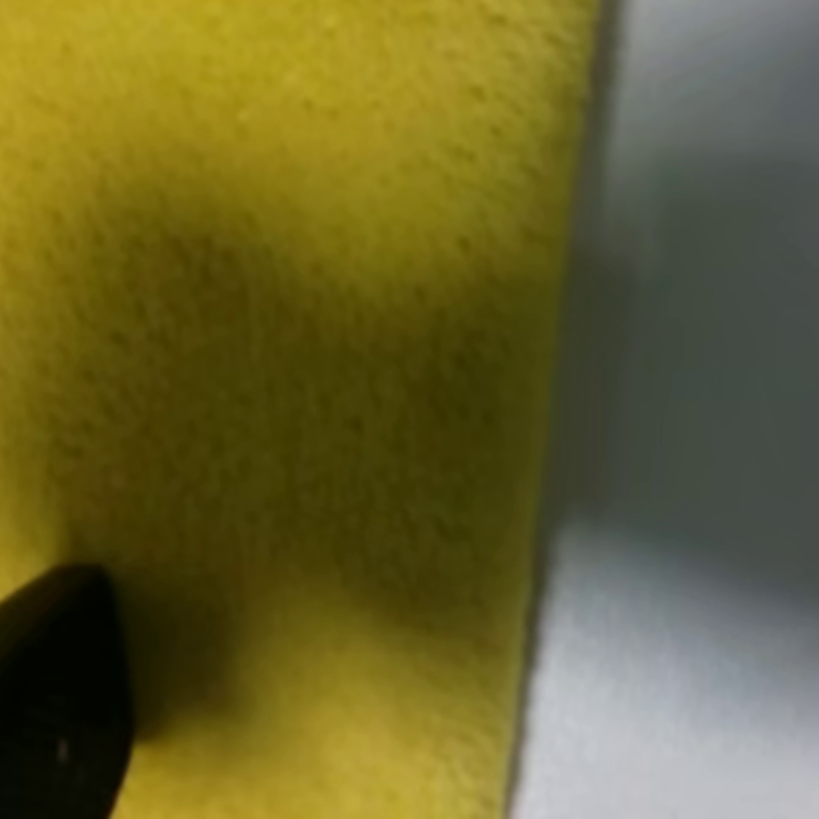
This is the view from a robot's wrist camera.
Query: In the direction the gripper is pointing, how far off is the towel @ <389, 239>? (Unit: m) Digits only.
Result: 0.007
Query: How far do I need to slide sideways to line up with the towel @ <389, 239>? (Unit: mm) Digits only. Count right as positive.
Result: -19
